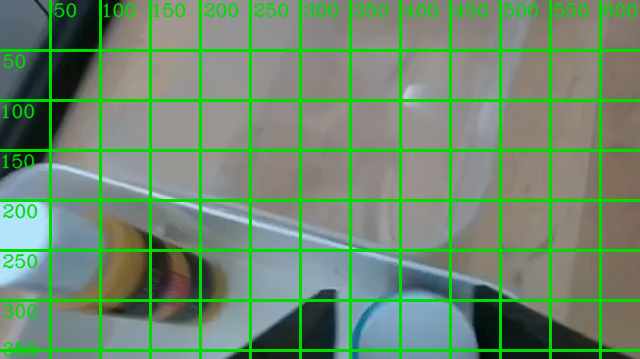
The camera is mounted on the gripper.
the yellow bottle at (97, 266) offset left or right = Left: 3.7 in
